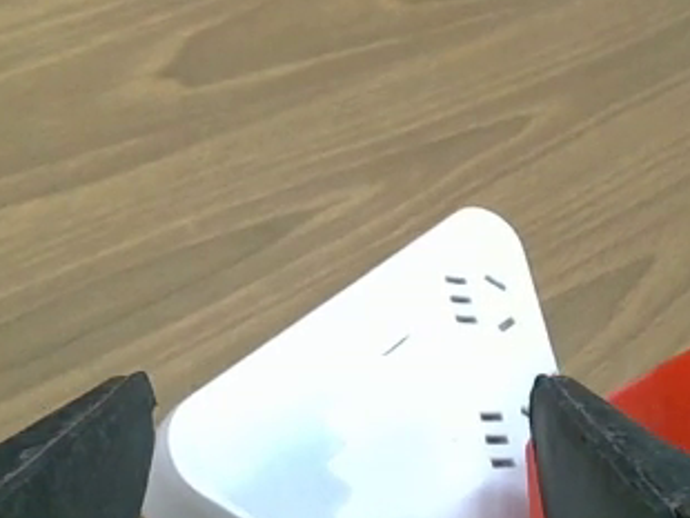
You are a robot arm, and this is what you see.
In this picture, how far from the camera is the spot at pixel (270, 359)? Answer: ~21.1 cm
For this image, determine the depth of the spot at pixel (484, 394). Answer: ~22.4 cm
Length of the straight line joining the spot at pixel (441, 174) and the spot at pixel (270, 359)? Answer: ~12.9 cm
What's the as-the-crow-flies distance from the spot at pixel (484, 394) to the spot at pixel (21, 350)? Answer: ~12.7 cm
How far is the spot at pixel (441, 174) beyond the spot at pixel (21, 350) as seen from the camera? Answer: ~7.3 cm
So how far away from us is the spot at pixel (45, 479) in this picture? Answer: ~10.3 cm
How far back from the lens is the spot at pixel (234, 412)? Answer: ~19.9 cm
